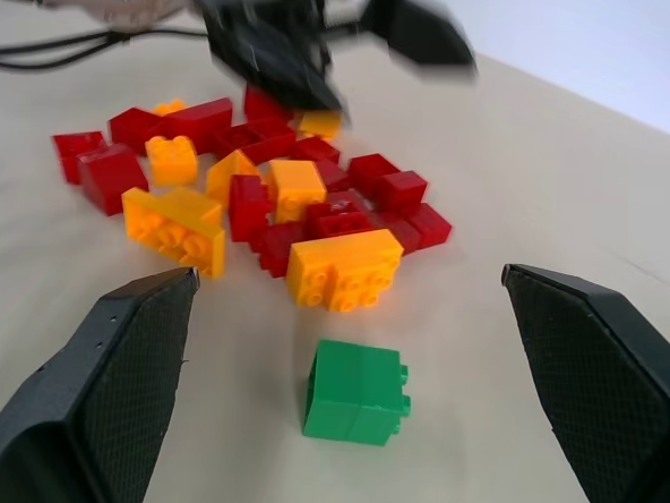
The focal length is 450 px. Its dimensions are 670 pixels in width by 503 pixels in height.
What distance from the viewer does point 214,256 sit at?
24.0 cm

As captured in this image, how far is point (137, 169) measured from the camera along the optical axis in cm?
27.5

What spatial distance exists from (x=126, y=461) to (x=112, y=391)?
12 millimetres

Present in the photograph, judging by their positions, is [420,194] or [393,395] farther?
[420,194]

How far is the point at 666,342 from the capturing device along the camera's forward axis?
6.6cm

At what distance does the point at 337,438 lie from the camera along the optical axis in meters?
0.191

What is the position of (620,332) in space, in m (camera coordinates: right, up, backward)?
(0.043, -0.012, -0.067)

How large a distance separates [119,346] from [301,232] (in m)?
0.210

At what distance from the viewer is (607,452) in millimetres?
67

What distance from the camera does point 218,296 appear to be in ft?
0.793

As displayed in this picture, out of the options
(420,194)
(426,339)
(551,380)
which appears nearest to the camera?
(551,380)

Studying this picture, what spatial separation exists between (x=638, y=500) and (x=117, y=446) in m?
0.074

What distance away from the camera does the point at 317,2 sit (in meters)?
0.230

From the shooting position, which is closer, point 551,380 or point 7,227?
point 551,380

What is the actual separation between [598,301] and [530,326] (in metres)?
0.020

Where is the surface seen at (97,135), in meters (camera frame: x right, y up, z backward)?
(-0.157, 0.077, -0.292)

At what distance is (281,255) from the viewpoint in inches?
10.01

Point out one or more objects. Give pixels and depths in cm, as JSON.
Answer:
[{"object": "yellow brick", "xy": [344, 270], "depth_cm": 23.2}, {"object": "block", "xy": [358, 391], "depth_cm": 17.9}]
